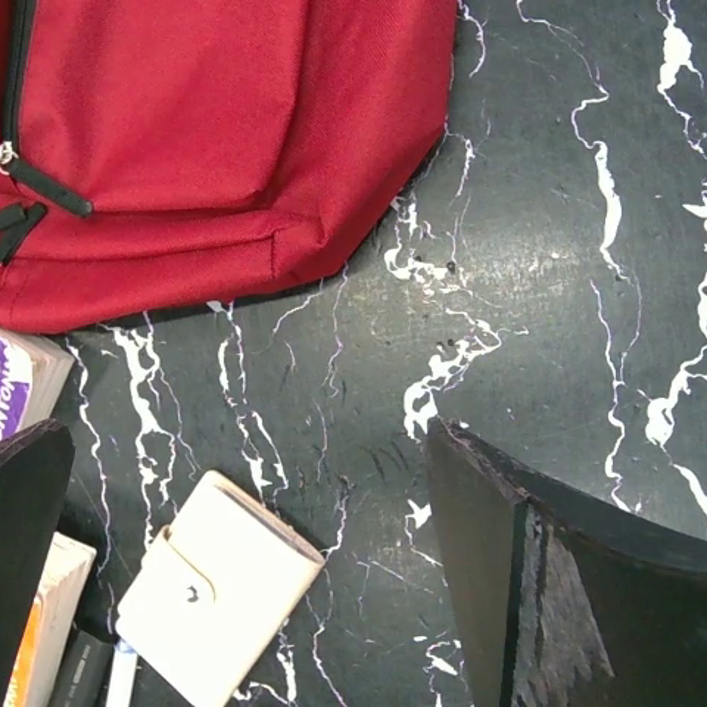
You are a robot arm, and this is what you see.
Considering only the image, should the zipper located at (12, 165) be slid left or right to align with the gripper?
right
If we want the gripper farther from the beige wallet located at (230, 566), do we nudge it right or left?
right
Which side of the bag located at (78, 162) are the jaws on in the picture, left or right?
right
